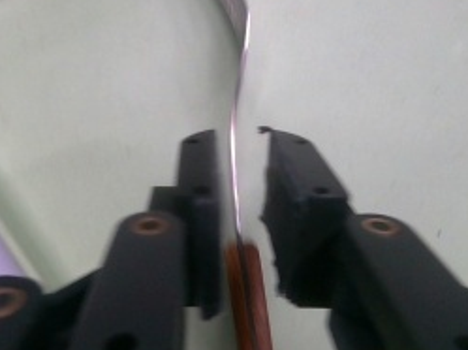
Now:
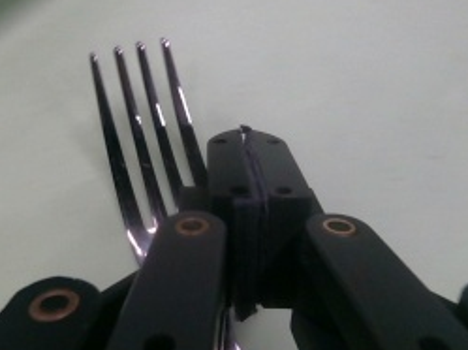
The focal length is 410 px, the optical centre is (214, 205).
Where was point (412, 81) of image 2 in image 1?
[436, 32]
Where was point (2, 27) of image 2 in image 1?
out of view
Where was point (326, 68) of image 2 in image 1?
[370, 8]
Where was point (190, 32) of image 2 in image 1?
out of view
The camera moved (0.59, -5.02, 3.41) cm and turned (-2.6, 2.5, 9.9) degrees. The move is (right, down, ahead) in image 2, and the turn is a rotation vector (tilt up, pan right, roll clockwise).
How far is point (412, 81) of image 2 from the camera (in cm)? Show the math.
Match in image 1: (436, 32)
Lens distortion: small
Corrected for the turn = (436, 32) rotated by (2.6, -2.5, -9.9) degrees = (384, -21)
Shift in y = -21 - 81 = -102 px
Pixels from centre = -21 - 205 = -226 px
Depth = (focal length * move down - pixels from centre * move ahead) / shift = (410 * (-5.02) - (-226) * 3.41) / (-102) = (-2058.2 - (-770.66)) / (-102) = -1287.54 / (-102) = 12.6 cm
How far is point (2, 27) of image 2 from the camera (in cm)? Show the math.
Match in image 1: out of view, so can't triangulate
Depth ≈ 9.8 cm
